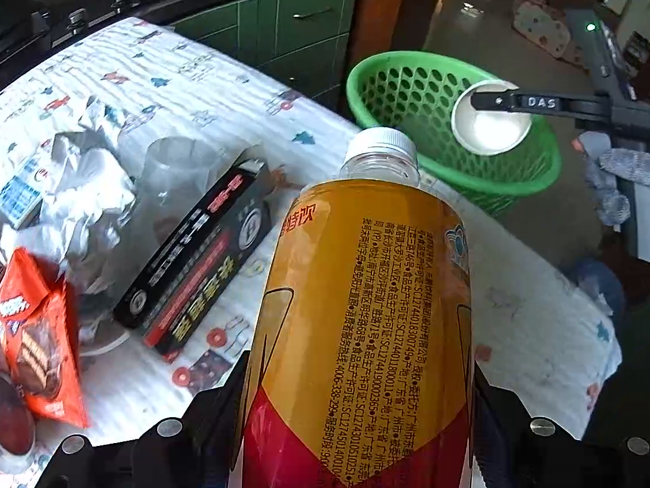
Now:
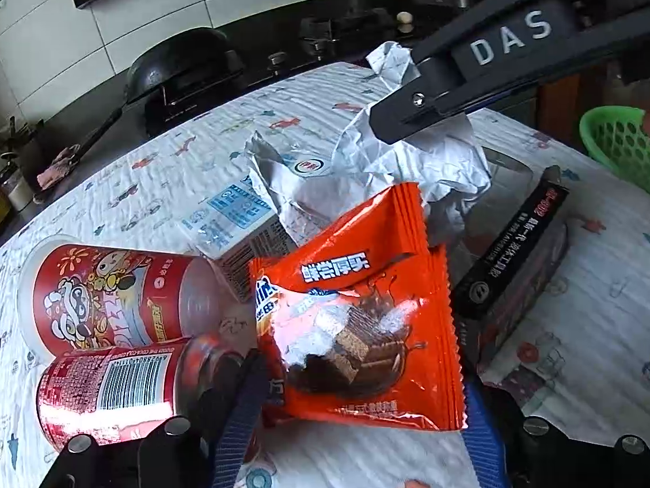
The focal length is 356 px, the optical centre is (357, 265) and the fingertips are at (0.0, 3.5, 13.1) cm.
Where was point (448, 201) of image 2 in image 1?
[105, 221]
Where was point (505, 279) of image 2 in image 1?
[162, 286]
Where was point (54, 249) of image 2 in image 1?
out of view
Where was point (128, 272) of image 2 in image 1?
out of view
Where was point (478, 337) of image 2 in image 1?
[145, 340]
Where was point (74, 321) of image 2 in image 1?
out of view
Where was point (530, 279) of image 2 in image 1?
[203, 274]
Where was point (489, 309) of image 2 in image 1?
[145, 317]
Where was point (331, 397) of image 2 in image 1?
[41, 398]
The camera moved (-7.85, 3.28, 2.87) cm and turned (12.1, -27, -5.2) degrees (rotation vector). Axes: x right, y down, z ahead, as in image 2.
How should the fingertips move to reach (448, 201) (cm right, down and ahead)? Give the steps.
In image 1: (105, 221)
Lens distortion: too large to triangulate
Depth: about 14.1 cm
Right of the camera = (x - centre x) * depth / focal length = (448 - 357) * 14.1 / 356 = 3.6 cm
Down from the camera = (y - centre y) * depth / focal length = (201 - 265) * 14.1 / 356 = -2.5 cm
From the fingertips = (right, down, depth) - fingertips = (3.6, -2.5, 14.1) - (0.0, 3.5, 13.1) = (3.6, -6.0, 1.0) cm
Would the fingertips close on that exact spot? no
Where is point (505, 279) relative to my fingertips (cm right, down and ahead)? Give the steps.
In image 1: (162, 286)
Lens distortion: too large to triangulate
Depth: about 13.9 cm
Right of the camera: about 6.1 cm
Down from the camera: about 0.5 cm
From the fingertips = (right, down, depth) - fingertips = (6.1, 0.5, 13.9) - (0.0, 3.5, 13.1) = (6.1, -3.0, 0.8) cm
Would the fingertips close on that exact spot? no
